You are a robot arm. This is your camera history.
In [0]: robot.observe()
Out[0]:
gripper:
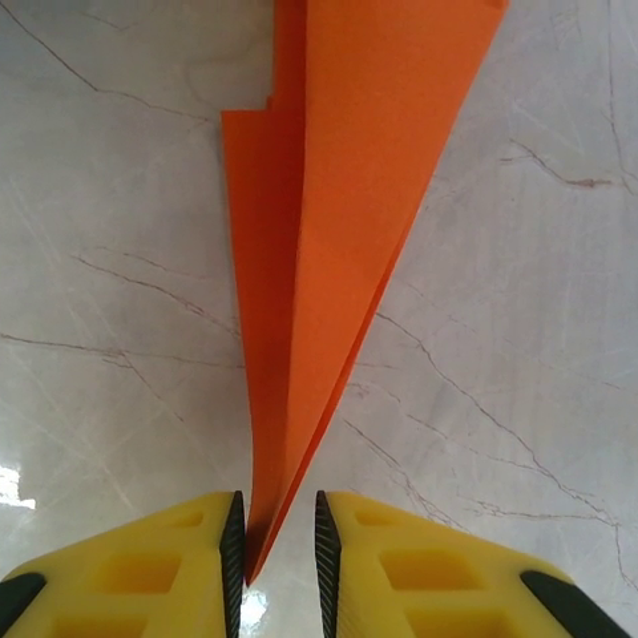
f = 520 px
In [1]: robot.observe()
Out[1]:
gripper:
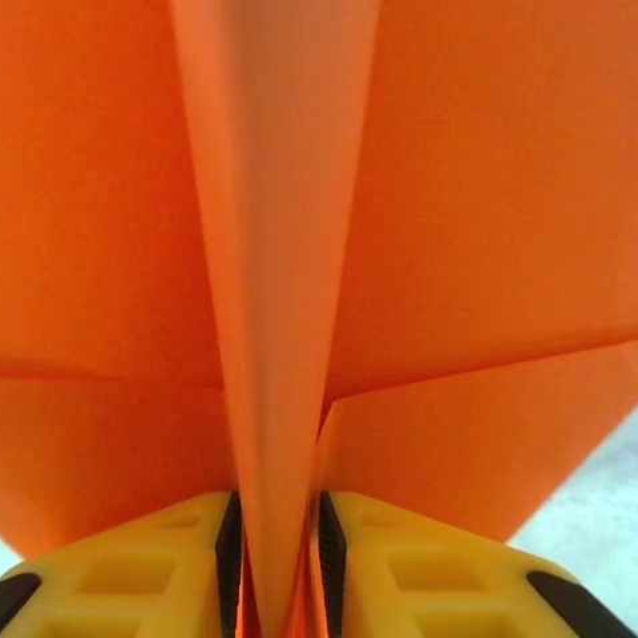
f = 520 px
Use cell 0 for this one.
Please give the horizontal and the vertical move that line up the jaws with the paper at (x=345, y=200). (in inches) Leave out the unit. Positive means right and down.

[0.5, -1.9]

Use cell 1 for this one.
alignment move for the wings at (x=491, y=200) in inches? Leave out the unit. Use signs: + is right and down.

[1.2, -2.1]

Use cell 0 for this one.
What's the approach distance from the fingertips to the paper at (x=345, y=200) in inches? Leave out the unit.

1.3

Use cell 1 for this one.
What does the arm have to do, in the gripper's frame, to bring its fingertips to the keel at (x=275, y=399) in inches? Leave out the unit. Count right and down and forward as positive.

[0.0, -1.1, -0.1]

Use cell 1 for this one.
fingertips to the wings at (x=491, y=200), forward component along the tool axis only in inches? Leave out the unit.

0.4

